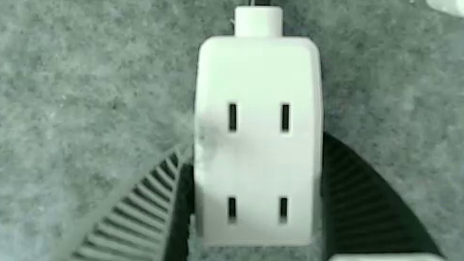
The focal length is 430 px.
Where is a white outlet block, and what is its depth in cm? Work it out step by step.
Pixel: (259, 88)
Edge pixels: (258, 7), (258, 245)
Size in pixels = 245 - 7 = 238 px
Physical size ≈ 5.5 cm
Distance from the camera = focal length * physical size / size in pixels = 430 * 5.5 / 238 = 9.9 cm
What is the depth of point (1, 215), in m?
0.124
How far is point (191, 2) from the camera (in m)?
0.115
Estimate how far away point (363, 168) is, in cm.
10.6
